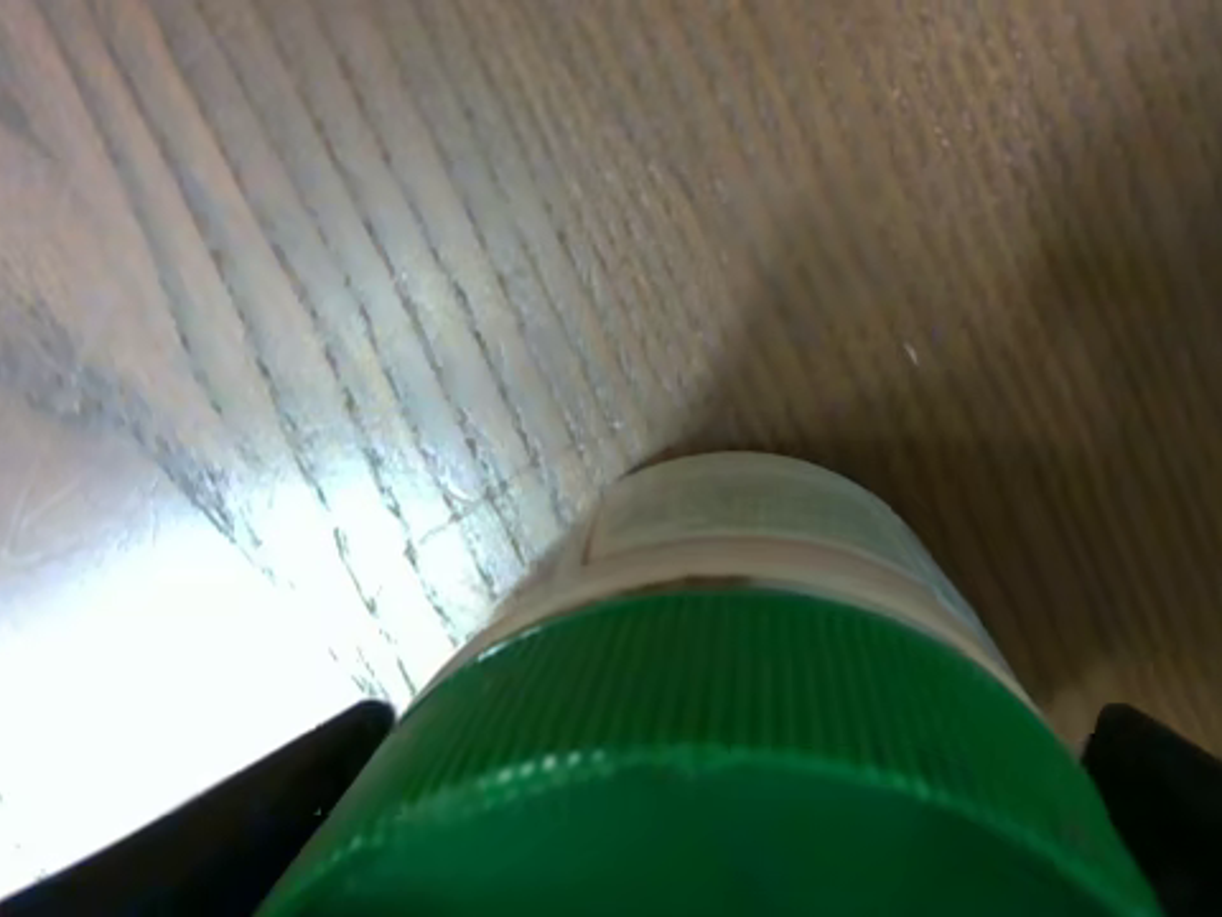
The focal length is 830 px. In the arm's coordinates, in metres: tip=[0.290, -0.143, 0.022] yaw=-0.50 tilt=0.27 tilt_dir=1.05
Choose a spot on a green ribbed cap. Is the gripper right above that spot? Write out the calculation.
Green ribbed cap: at (729, 767)
Going straight down, the gripper lands at: (726, 635)
Offset right in the image ≈ 0.000 m
Offset up in the image ≈ 0.021 m (measured parallel to the ground, though from here the point appears below the landing spot)
Image right, in the arm's axes = (cos(yaw), sin(yaw)) = (cos(-0.50), sin(-0.50)) = (0.878, -0.479)
Image up, in the arm's axes = (-sin(yaw), cos(yaw)) = (0.479, 0.878)
Move = offset right × image right + offset up × image up = 0.000 × (0.878, -0.479) + 0.021 × (0.479, 0.878) = (0.010, 0.018) m
Goal = tip + move = (0.290, -0.143) + (0.010, 0.018) = (0.300, -0.125) m
Distance to move = √(0.010² + 0.018²) = 0.021 m
Lined up (within 0.02 m)? 0.021 ≥ 0.02, so no
